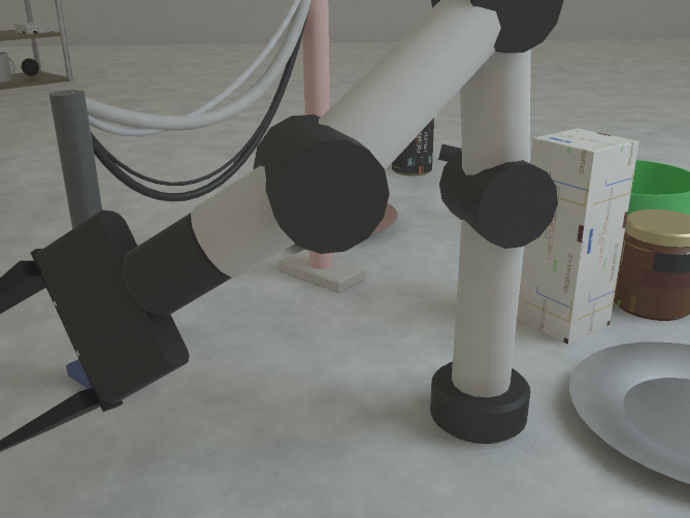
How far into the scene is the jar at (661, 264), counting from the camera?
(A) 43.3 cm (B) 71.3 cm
B
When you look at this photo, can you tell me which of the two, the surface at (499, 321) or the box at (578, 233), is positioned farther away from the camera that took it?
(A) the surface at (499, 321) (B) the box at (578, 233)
B
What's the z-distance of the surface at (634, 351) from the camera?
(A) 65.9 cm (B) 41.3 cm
A
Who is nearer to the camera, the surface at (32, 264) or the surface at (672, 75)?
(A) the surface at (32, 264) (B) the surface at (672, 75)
A
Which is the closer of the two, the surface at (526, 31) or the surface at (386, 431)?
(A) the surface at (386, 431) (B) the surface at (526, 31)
B
